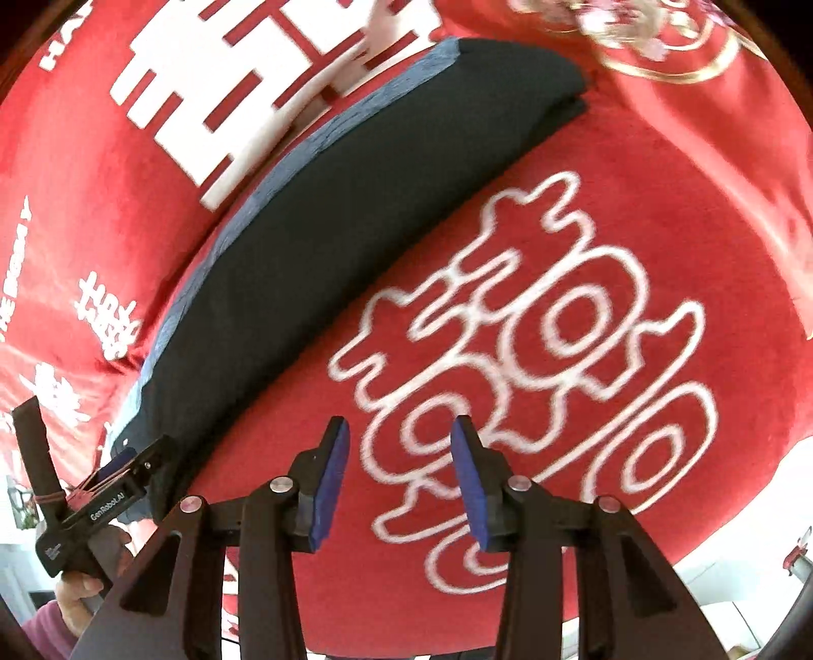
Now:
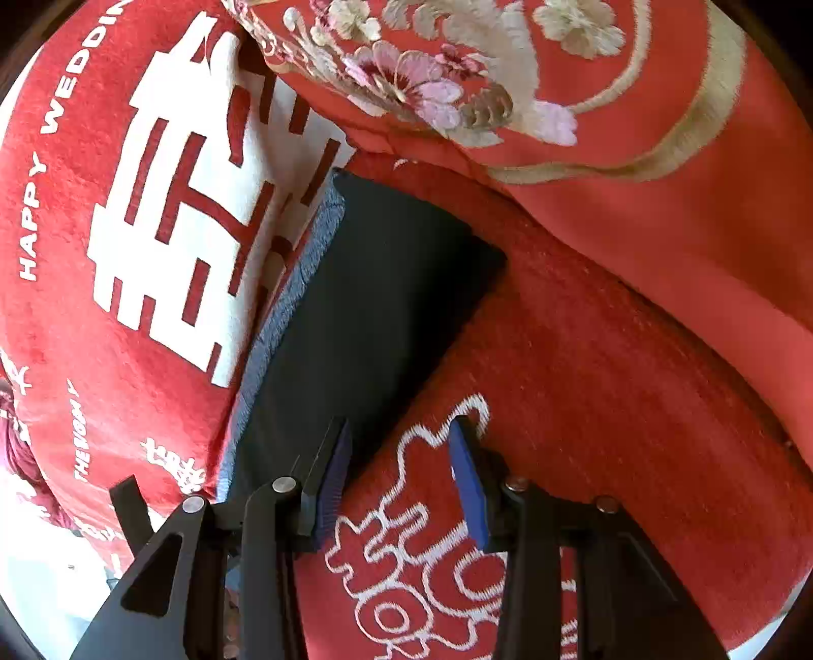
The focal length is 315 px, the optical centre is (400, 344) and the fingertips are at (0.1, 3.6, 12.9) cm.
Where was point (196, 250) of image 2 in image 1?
[257, 62]
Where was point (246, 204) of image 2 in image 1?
[330, 39]
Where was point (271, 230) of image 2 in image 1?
[333, 72]
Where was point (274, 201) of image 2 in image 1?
[356, 48]
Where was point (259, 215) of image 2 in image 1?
[338, 51]
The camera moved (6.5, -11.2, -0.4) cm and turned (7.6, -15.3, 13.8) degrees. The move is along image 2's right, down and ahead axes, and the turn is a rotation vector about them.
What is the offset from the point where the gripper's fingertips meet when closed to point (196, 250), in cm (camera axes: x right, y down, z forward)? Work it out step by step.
Match in image 1: (257, 62)
Lens distortion: too large to triangulate
Depth ≈ 24.8 cm
Right of the camera ≈ -19.7 cm
Down from the camera ≈ -9.2 cm
Offset = (right, down, depth) - fingertips = (-19.7, -9.2, 24.8) - (0.1, 3.6, 12.9) = (-19.8, -12.8, 11.9) cm
If I closed now, would that point be between the fingertips? no
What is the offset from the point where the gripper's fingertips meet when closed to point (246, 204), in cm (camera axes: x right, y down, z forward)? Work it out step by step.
Match in image 1: (330, 39)
Lens distortion: too large to triangulate
Depth ≈ 23.4 cm
Right of the camera ≈ -13.7 cm
Down from the camera ≈ -12.4 cm
Offset = (right, down, depth) - fingertips = (-13.7, -12.4, 23.4) - (0.1, 3.6, 12.9) = (-13.8, -16.0, 10.5) cm
If I closed now, would that point be between the fingertips? no
